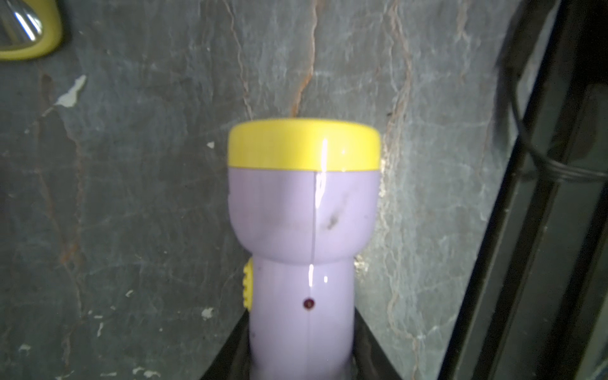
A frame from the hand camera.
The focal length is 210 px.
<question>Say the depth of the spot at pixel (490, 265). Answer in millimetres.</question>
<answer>98 mm.</answer>
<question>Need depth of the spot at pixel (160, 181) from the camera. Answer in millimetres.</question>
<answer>92 mm.</answer>
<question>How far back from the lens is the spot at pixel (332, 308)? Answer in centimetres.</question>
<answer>6.3 cm.</answer>
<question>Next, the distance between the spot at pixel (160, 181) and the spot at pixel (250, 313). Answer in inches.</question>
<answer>2.5 in.</answer>
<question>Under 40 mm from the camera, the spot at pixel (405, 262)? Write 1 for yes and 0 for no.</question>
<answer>0</answer>
